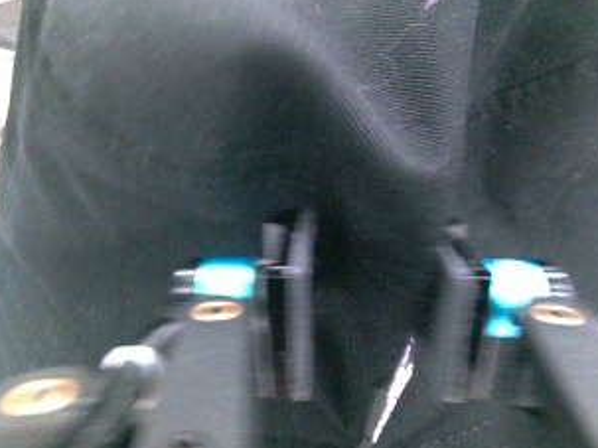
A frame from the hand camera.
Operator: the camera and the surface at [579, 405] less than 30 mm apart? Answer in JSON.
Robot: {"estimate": false}
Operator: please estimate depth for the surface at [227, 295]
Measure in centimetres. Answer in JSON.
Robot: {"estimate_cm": 7.5}
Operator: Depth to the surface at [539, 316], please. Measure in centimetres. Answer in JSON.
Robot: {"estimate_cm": 6.9}
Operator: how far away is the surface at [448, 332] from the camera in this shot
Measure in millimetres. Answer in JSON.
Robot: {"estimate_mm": 79}
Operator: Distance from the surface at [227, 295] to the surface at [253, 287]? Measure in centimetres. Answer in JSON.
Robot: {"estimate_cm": 0.5}
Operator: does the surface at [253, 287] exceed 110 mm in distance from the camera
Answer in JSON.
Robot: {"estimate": false}
